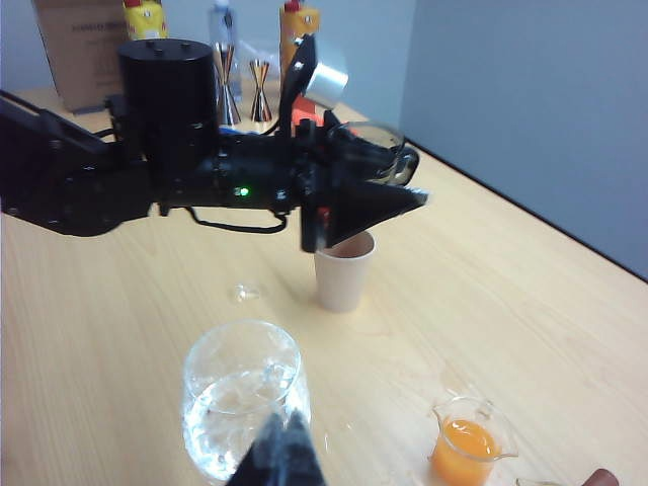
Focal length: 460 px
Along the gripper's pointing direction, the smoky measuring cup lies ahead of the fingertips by 29.2 cm.
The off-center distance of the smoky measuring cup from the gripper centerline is 4.0 cm to the right.
